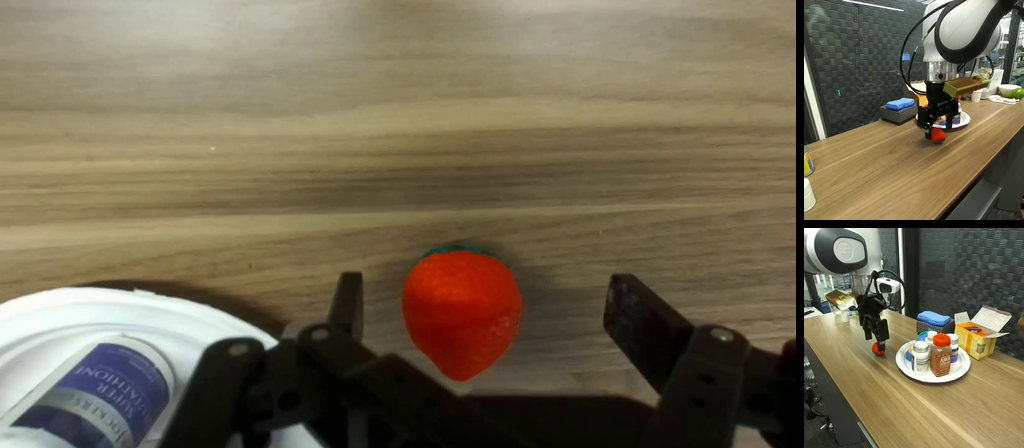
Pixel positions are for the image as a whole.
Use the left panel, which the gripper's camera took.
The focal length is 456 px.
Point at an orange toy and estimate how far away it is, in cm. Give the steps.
Location: (461, 307)
Endpoints: (418, 262), (505, 351)
Size in the image = √((505 - 418)² + (351 - 262)²) = 124 px
True size ≈ 4.5 cm
Distance = focal length × true size / size in the image = 456 × 4.5 / 124 = 16.5 cm
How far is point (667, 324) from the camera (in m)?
0.125
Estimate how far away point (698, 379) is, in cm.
9.1
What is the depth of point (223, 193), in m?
0.184
